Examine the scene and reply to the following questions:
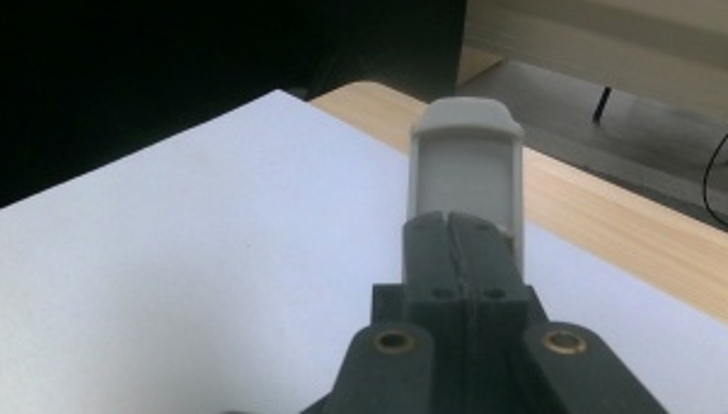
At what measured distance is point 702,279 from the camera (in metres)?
0.307

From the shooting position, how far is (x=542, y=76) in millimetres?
1956

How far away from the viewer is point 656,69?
122.2 cm

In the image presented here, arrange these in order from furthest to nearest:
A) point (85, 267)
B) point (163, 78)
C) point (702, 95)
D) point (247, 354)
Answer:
point (702, 95) → point (163, 78) → point (85, 267) → point (247, 354)

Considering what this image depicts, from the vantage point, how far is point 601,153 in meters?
1.564

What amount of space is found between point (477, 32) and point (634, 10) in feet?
1.432

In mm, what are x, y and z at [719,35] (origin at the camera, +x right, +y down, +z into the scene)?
(775, -375, 1101)

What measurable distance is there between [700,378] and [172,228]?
308mm

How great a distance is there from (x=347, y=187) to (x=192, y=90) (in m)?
0.516

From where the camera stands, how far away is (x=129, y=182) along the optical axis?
1.274 feet

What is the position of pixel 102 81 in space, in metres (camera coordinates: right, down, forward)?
(-0.332, -0.160, 0.697)

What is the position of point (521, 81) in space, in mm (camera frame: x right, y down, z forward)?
(587, -468, 1938)

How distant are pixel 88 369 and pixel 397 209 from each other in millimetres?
194

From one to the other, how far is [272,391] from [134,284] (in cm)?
11.5

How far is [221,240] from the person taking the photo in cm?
33.1

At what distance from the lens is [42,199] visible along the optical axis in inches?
14.89

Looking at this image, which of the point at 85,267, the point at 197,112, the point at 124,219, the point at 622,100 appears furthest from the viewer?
the point at 622,100

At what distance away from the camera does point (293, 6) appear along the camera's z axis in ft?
2.846

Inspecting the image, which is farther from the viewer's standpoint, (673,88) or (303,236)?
(673,88)

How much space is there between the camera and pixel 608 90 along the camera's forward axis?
1.791m

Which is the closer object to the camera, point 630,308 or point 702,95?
point 630,308

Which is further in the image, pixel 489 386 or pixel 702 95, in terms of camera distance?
pixel 702 95

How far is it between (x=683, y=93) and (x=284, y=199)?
3.955 ft
